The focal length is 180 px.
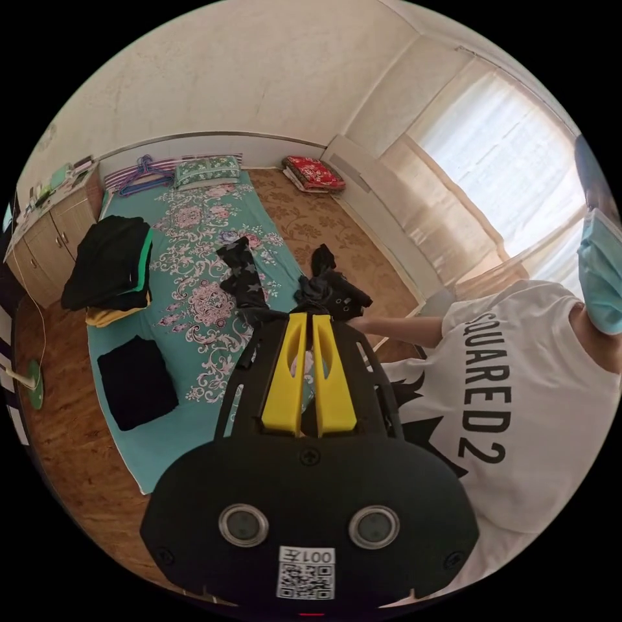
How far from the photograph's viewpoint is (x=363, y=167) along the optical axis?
1222 mm

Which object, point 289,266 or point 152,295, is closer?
point 152,295

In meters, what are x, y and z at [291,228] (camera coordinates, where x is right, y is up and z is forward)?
(-0.134, 0.527, 1.006)

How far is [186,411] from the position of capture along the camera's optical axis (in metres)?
0.439

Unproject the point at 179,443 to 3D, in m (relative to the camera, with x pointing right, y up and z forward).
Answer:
(-0.410, -0.381, 0.383)

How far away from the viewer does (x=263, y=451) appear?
0.155 feet

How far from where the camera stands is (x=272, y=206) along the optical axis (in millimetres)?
1031

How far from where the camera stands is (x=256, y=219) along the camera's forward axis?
90.7 centimetres

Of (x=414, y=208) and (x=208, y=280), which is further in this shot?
(x=414, y=208)

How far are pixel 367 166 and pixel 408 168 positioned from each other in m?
0.371

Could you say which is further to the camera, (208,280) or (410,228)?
(410,228)

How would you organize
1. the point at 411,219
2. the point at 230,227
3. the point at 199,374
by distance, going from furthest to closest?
the point at 411,219 > the point at 230,227 > the point at 199,374

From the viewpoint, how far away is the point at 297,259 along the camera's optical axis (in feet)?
3.006

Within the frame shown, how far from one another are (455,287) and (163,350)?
1.690 metres

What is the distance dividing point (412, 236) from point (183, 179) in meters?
1.638

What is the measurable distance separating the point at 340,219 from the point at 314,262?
586 millimetres

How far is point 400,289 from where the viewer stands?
1.218 metres

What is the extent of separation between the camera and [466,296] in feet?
3.408

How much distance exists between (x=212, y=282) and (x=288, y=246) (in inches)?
17.85

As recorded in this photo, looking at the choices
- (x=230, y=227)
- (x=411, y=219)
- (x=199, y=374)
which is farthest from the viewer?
(x=411, y=219)

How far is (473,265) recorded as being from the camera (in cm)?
94.0

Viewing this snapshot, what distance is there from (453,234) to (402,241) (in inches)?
16.32

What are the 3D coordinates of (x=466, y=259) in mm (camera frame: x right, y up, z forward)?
(1052, 400, 963)
